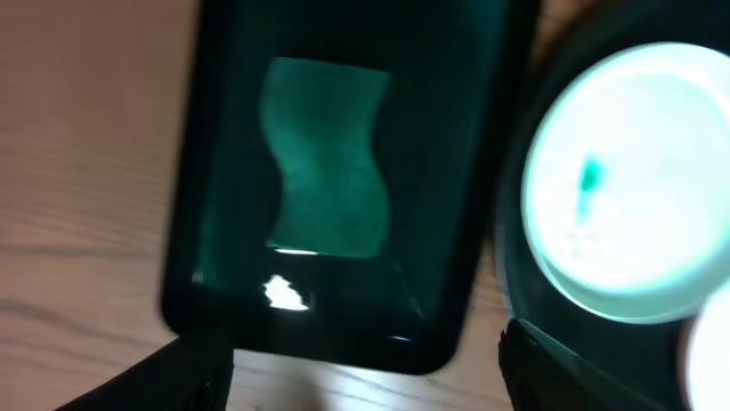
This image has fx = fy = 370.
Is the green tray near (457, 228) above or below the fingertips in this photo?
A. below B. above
B. above
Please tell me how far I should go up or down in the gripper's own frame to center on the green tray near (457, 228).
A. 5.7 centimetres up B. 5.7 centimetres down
B. 5.7 centimetres down
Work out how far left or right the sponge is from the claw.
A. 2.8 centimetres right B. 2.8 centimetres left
B. 2.8 centimetres left
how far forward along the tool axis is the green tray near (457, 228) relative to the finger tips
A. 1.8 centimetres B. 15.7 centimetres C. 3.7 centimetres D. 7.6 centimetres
B. 15.7 centimetres
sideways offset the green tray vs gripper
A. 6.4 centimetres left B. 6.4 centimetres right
B. 6.4 centimetres right
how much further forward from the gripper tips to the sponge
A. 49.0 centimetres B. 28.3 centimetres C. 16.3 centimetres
C. 16.3 centimetres
